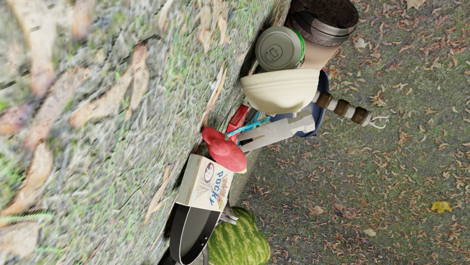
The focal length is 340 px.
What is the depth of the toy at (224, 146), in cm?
57.4
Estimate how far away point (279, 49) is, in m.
0.64
